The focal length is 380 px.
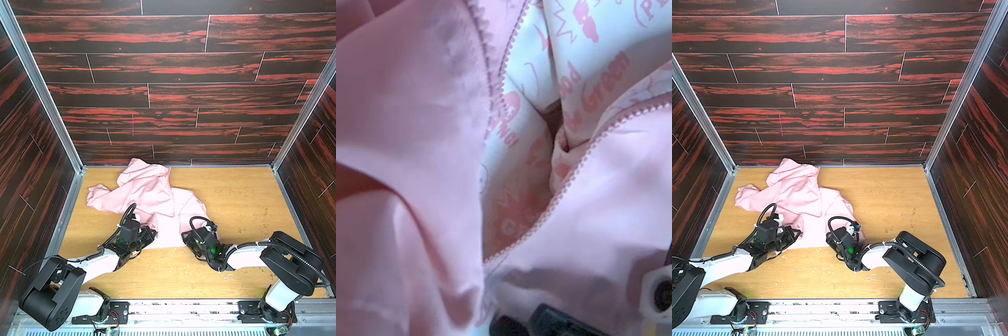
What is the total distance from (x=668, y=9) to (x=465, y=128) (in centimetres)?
17.3

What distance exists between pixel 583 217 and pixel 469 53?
6.63 inches

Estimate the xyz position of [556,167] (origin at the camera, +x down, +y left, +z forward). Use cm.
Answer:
(-0.1, -2.8, 24.2)

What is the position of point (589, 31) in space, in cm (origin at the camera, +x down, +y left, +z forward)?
(-7.2, -4.4, 22.9)

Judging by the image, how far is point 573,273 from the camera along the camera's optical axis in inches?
9.82

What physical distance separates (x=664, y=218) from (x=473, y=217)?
22.3 centimetres

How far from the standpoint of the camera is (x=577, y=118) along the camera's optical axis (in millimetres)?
247

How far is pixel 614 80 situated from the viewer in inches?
9.35

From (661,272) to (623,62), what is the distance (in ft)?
0.422

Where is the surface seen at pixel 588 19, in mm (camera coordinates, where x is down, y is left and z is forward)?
(-77, -43, 225)

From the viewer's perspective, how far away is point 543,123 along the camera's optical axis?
9.76 inches

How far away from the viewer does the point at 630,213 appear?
263 mm

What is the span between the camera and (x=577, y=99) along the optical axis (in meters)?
0.245

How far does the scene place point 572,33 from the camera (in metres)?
0.229

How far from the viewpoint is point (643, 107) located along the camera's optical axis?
0.706 ft

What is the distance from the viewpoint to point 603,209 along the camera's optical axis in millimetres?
247
